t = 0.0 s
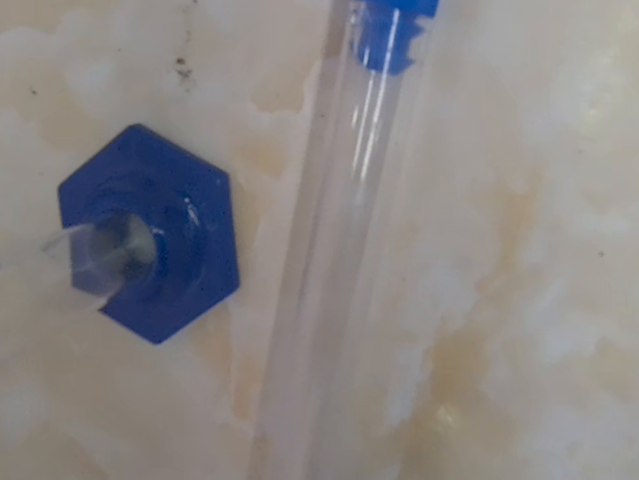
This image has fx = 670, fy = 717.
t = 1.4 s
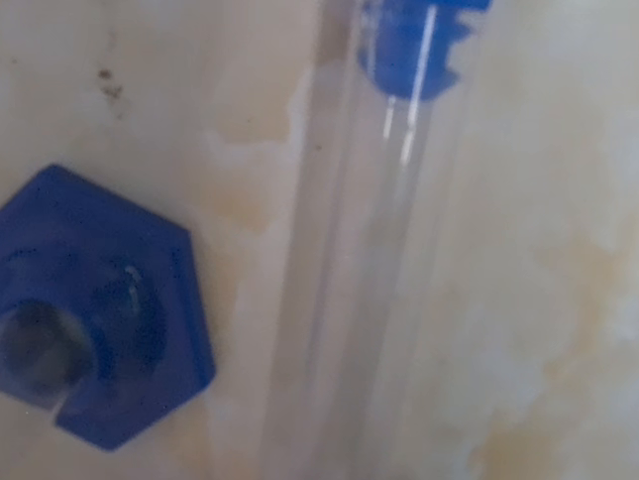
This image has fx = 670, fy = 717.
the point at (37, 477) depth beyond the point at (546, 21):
4.5 cm
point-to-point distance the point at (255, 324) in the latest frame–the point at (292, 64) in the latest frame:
3.7 cm
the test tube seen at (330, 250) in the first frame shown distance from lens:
13.6 cm
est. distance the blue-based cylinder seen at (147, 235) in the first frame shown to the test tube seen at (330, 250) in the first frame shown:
3.7 cm
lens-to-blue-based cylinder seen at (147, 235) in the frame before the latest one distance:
13.5 cm
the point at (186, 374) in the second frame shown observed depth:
10.3 cm
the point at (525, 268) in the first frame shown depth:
12.6 cm
